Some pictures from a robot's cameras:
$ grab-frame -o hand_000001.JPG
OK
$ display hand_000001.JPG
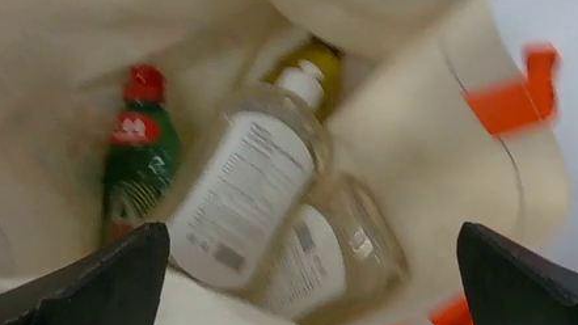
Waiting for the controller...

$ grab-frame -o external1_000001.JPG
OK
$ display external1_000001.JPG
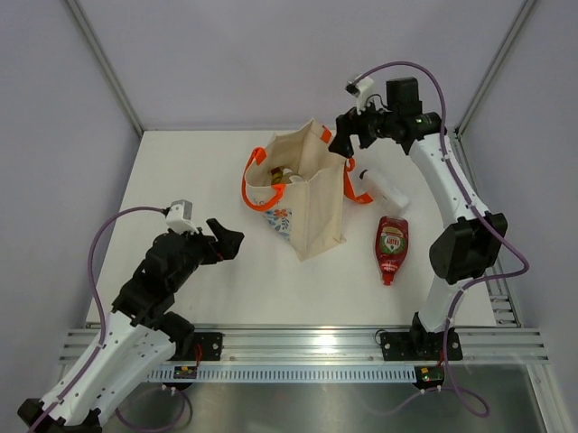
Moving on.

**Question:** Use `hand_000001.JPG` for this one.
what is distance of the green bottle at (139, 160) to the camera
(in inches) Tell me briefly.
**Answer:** Looks like 14.1 inches.

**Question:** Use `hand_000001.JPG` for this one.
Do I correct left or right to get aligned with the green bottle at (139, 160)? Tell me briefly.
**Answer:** The green bottle at (139, 160)? left.

